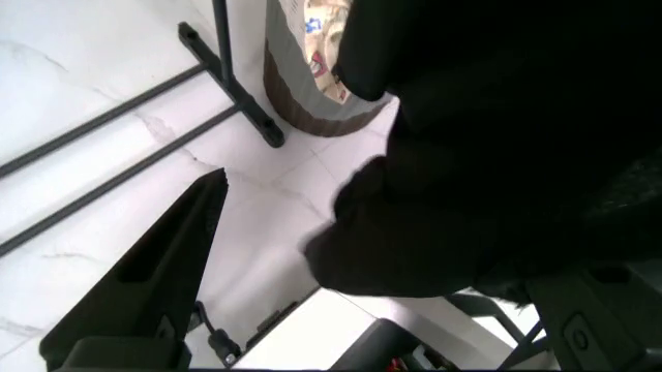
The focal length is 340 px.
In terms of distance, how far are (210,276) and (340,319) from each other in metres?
0.338

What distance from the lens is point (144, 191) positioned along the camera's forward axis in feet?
2.354

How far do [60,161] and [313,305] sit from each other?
2.072 feet

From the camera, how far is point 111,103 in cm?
77.1

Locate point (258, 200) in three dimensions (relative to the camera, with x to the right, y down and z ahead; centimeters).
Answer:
(-16.2, 3.0, 76.8)

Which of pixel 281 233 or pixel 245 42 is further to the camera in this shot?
pixel 245 42

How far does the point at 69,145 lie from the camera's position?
71.7 cm

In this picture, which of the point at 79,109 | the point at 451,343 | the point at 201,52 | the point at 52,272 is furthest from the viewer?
the point at 201,52

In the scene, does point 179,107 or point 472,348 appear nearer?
point 472,348

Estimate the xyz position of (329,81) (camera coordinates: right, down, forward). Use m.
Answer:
(0.001, -0.141, 0.440)

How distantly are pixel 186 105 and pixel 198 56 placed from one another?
138mm

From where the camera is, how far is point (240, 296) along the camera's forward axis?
692 millimetres

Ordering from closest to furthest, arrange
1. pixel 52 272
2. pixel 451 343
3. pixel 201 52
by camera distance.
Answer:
pixel 451 343, pixel 52 272, pixel 201 52

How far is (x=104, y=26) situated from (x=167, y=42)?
0.496ft

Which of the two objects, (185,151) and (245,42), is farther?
(245,42)

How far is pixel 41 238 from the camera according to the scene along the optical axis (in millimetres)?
646

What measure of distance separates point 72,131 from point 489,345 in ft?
2.974

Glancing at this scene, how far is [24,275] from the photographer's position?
61.9 centimetres

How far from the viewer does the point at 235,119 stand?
82.4cm

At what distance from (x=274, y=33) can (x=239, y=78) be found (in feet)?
0.879

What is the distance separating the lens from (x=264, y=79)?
81.9cm

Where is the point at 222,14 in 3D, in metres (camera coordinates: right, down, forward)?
(-0.195, -0.319, 0.612)

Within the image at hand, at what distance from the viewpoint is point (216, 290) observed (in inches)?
26.95
